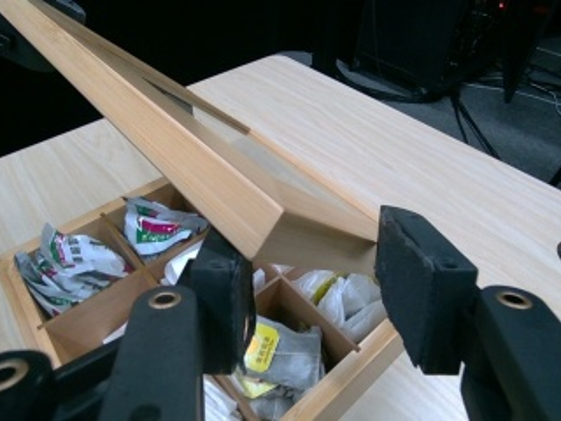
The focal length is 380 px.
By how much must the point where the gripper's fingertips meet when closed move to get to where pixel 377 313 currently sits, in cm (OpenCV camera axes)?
(5.7, 6.3, 14.6)

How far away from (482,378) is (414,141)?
1.544ft

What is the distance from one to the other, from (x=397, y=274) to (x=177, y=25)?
120.3 cm

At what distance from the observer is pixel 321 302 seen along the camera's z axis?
25.6 centimetres

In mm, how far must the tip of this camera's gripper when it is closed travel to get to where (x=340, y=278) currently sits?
165

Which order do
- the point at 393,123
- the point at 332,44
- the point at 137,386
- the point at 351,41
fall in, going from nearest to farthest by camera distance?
the point at 137,386
the point at 393,123
the point at 332,44
the point at 351,41

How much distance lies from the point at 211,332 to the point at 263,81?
0.59 meters

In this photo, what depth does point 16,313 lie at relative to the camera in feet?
0.81

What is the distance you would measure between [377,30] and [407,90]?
0.30m

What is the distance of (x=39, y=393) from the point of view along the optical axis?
0.05 metres

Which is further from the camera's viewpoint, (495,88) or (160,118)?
(495,88)

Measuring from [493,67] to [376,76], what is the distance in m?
0.67

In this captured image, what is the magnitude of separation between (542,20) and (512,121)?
42.7 centimetres

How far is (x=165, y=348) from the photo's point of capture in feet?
0.19

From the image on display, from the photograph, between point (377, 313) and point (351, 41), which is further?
point (351, 41)

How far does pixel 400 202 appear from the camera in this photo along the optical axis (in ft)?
1.38

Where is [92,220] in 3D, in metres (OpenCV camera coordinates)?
(-0.149, 0.008, 0.301)

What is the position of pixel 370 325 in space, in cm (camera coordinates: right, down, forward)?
(6.0, 7.6, 25.2)

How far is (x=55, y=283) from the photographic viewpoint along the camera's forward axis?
0.27 meters

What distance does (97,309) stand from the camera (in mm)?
260

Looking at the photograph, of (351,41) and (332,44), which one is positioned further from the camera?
(351,41)

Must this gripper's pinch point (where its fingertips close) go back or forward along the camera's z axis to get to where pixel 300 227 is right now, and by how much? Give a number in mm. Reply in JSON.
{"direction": "back", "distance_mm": 34}

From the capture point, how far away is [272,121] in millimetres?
531

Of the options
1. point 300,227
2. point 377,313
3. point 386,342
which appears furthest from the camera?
point 377,313

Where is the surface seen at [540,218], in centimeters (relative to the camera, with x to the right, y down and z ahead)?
(27.9, 0.8, 40.5)

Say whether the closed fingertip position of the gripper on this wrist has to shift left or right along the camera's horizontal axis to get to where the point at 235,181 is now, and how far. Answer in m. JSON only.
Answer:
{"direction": "left", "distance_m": 0.018}

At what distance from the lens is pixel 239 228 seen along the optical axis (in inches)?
2.98
